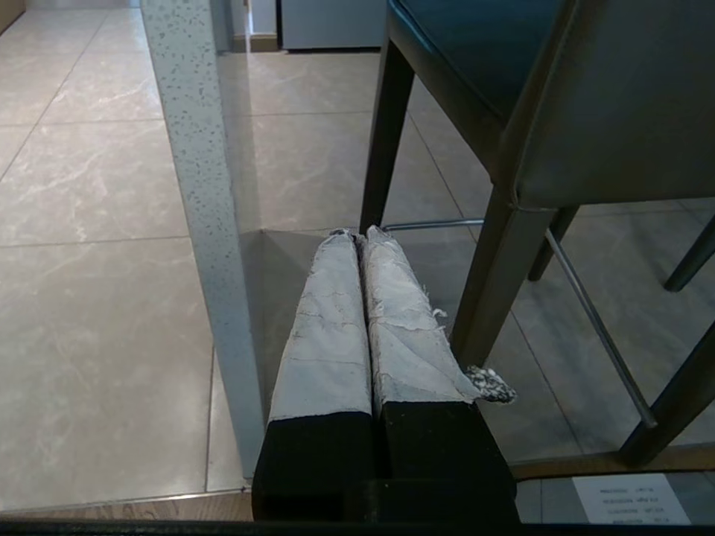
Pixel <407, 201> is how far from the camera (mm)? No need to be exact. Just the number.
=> 1301
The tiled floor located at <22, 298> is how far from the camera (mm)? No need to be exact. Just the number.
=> 949
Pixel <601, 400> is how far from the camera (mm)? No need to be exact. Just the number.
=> 905
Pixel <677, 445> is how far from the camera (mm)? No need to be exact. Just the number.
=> 857
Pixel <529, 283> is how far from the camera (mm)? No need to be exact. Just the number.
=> 1113
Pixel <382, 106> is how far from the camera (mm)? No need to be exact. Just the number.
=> 759
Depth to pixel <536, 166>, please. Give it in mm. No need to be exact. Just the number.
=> 363
